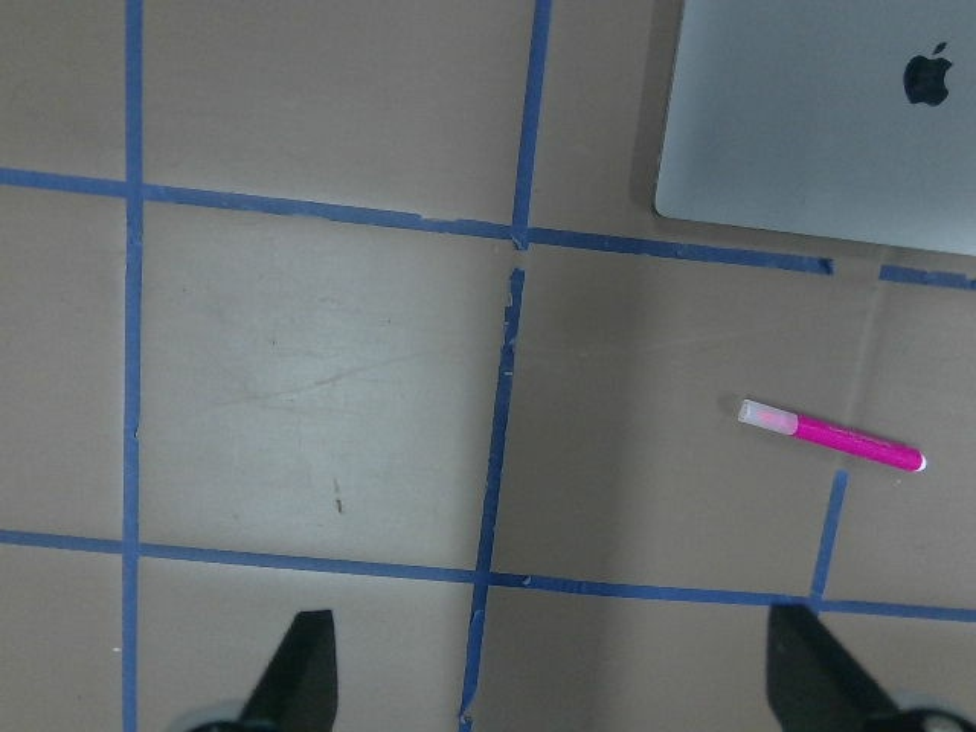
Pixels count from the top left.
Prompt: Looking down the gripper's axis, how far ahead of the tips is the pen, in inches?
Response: Something like 12.5 inches.

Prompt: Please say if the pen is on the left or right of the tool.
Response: Hmm, right.

